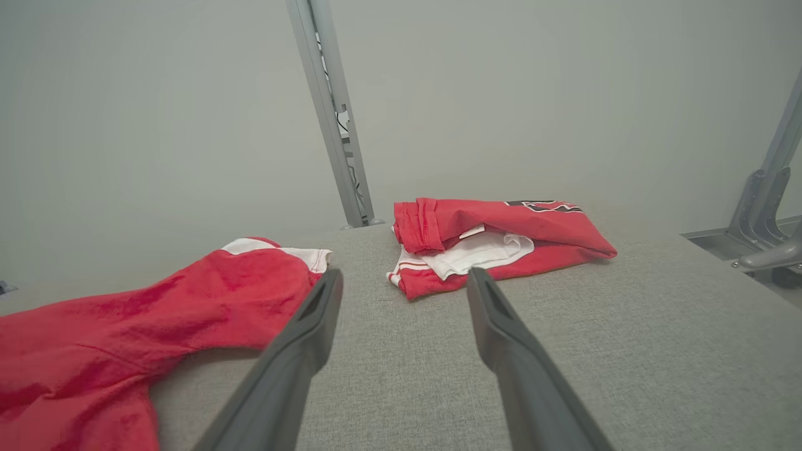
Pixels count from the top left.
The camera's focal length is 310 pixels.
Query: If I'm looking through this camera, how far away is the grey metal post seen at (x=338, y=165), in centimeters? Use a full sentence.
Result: The depth of the grey metal post seen at (x=338, y=165) is 68.1 cm.
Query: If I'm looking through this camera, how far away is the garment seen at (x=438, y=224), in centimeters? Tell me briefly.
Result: The depth of the garment seen at (x=438, y=224) is 32.0 cm.
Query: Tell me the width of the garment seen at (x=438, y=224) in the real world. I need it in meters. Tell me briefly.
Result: The garment seen at (x=438, y=224) is roughly 0.077 m across.
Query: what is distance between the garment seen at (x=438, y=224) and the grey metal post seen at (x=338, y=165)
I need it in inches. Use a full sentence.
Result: As the crow flies, the garment seen at (x=438, y=224) to the grey metal post seen at (x=338, y=165) is 17.0 in.
